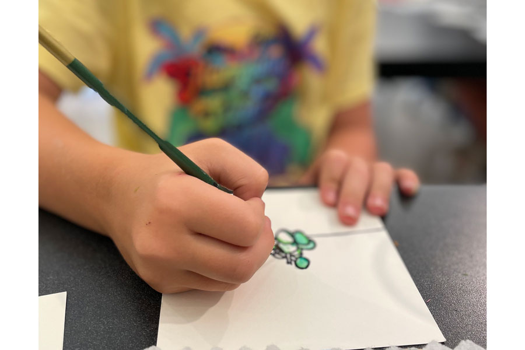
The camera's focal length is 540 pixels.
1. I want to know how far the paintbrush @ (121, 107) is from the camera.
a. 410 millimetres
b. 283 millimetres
b. 283 millimetres
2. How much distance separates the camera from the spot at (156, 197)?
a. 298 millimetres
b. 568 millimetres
a. 298 millimetres
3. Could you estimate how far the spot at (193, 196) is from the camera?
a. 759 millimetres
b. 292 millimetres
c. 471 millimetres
b. 292 millimetres
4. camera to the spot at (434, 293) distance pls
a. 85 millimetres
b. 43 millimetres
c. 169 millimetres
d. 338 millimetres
d. 338 millimetres
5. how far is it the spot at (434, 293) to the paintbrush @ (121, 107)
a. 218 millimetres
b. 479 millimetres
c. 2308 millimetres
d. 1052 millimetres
a. 218 millimetres
